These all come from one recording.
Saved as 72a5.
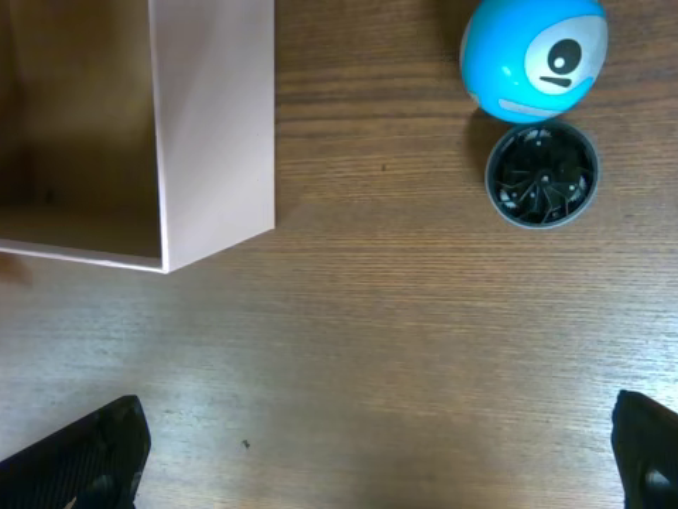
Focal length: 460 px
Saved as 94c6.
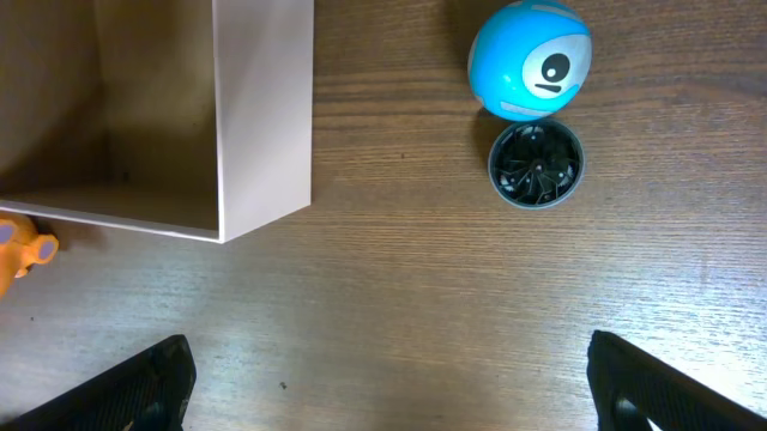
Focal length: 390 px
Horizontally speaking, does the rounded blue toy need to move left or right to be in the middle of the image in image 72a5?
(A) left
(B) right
A
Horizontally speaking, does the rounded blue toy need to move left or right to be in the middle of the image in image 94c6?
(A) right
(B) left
B
